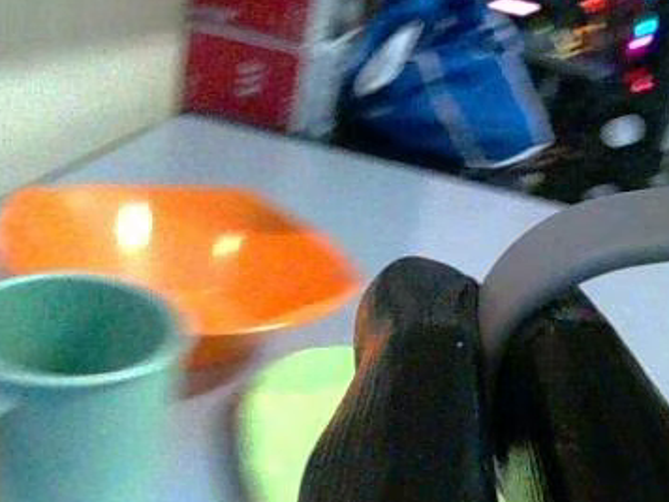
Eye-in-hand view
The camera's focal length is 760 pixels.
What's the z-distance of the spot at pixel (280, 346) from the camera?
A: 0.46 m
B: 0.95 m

A

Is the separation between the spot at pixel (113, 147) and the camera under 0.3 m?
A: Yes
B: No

B

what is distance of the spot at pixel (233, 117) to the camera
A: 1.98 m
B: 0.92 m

B

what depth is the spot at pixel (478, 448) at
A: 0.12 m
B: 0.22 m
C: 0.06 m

C

